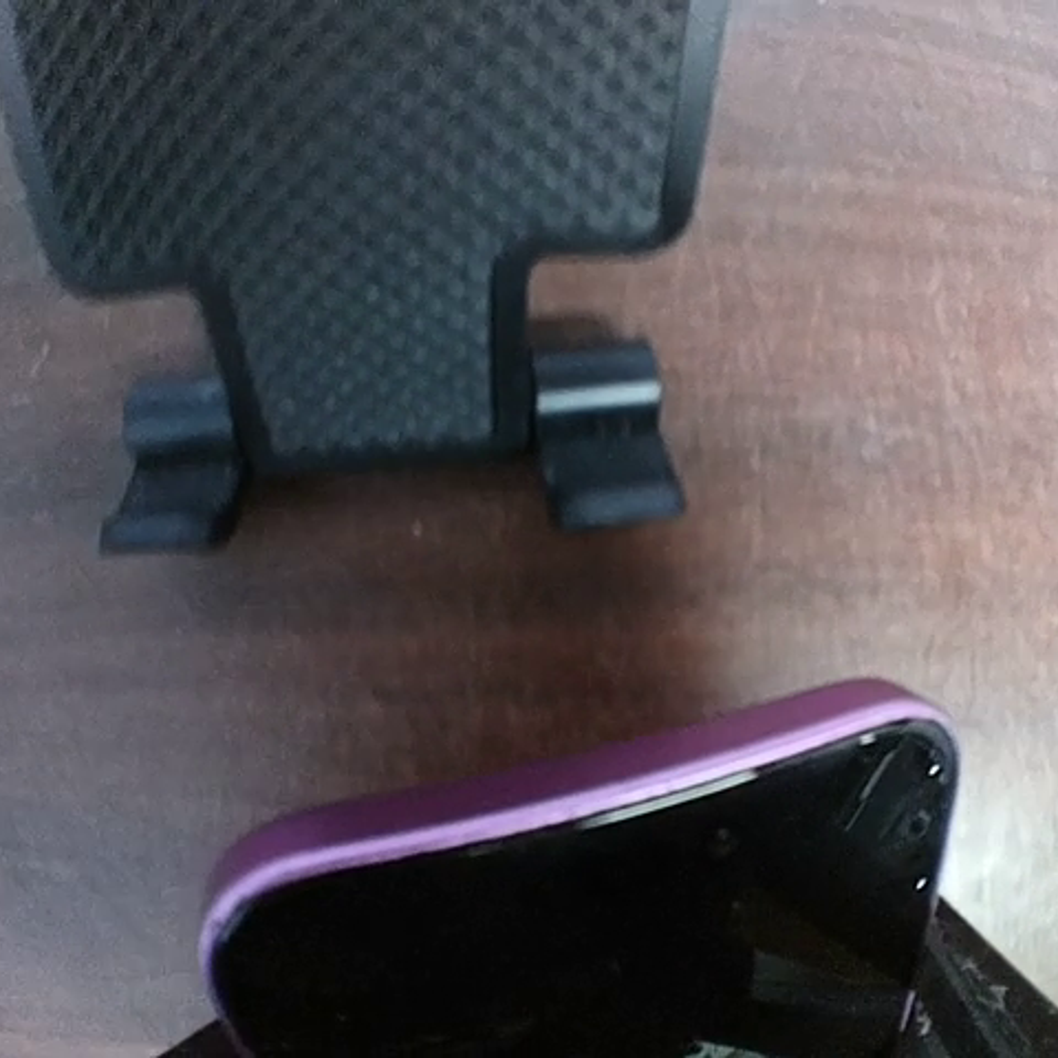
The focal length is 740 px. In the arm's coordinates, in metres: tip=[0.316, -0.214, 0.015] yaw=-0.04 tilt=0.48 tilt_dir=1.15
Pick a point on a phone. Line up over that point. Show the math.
Phone: pixel (708, 891)
Going straight down, the gripper lands at: (644, 935)
Offset right in the image ≈ 0.002 m
Offset up in the image ≈ 0.017 m
Image right, in the arm's axes = (cos(yaw), sin(yaw)) = (cos(-0.04), sin(-0.04)) = (0.999, -0.040)
Image up, in the arm's axes = (-sin(yaw), cos(yaw)) = (0.040, 0.999)
Move = offset right × image right + offset up × image up = 0.002 × (0.999, -0.040) + 0.017 × (0.040, 0.999) = (0.003, 0.017) m
Goal = tip + move = (0.316, -0.214) + (0.003, 0.017) = (0.319, -0.197) m
Length of the move = √(0.003² + 0.017²) = 0.017 m
Lined up already (within 0.02 m)? 0.017 < 0.02, so yes
